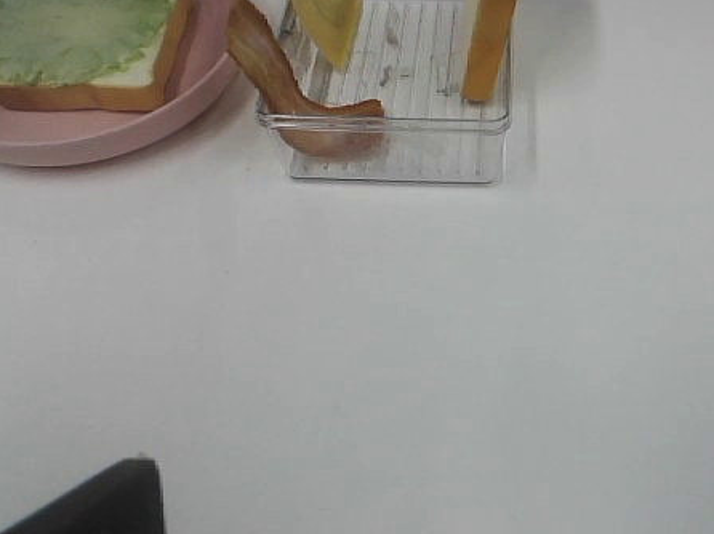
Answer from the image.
(1) To slide the plate at pixel (21, 138) toward the centre of the photo, which side of it should I push, left or right?
Solution: left
(2) If the two vertical halves of the frame changed places, would the part of the plate at pixel (21, 138) be found to the left of the centre line?
Solution: no
